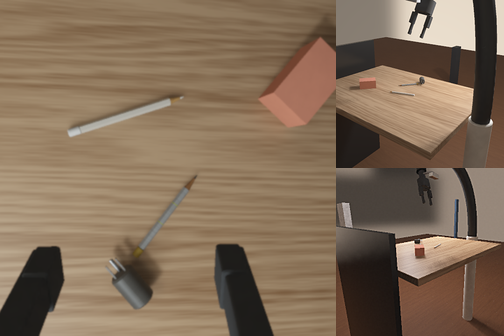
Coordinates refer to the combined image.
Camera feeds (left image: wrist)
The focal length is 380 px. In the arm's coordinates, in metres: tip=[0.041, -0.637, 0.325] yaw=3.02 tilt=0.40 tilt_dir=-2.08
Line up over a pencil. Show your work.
Pencil: at (163, 219)
Where the gripper would land: (116, 196)
Gap right in the image ≈ 0.050 m
Gap up in the image ≈ -0.025 m
Image right, in the arm's axes = (cos(yaw), sin(yaw)) = (cos(3.02), sin(3.02)) = (-0.993, 0.121)
Image up, in the arm's axes = (-sin(yaw), cos(yaw)) = (-0.121, -0.993)
Move = gap right * image right + gap up * image up = 0.050 * (-0.993, 0.121) + (-0.025) * (-0.121, -0.993) = (-0.047, 0.031) m
Target = tip + move = (0.041, -0.637) + (-0.047, 0.031) = (-0.006, -0.606) m
Length of the move = sqrt((-0.047)^2 + 0.031^2) = 0.056 m
Lined up to begin with (within 0.02 m)? 0.056 >= 0.02, so no
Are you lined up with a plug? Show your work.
Plug: at (130, 284)
Where the gripper would land: (116, 196)
Gap right in the image ≈ 0.012 m
Gap up in the image ≈ -0.088 m
Image right, in the arm's axes = (cos(yaw), sin(yaw)) = (cos(3.02), sin(3.02)) = (-0.993, 0.121)
Image up, in the arm's axes = (-sin(yaw), cos(yaw)) = (-0.121, -0.993)
Move = gap right * image right + gap up * image up = 0.012 * (-0.993, 0.121) + (-0.088) * (-0.121, -0.993) = (-0.001, 0.089) m
Target = tip + move = (0.041, -0.637) + (-0.001, 0.089) = (0.040, -0.548) m
Length of the move = sqrt((-0.001)^2 + 0.089^2) = 0.089 m
Lined up (within 0.02 m)? 0.089 >= 0.02, so no
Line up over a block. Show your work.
Block: at (305, 83)
Where the gripper would land: (116, 196)
Gap right in the image ≈ 0.202 m
Gap up in the image ≈ 0.120 m
Image right, in the arm's axes = (cos(yaw), sin(yaw)) = (cos(3.02), sin(3.02)) = (-0.993, 0.121)
Image up, in the arm's axes = (-sin(yaw), cos(yaw)) = (-0.121, -0.993)
Move = gap right * image right + gap up * image up = 0.202 * (-0.993, 0.121) + 0.120 * (-0.121, -0.993) = (-0.215, -0.095) m
Target = tip + move = (0.041, -0.637) + (-0.215, -0.095) = (-0.174, -0.732) m
Length of the move = sqrt((-0.215)^2 + (-0.095)^2) = 0.235 m
Lined up to begin with (within 0.02 m)? 0.235 >= 0.02, so no
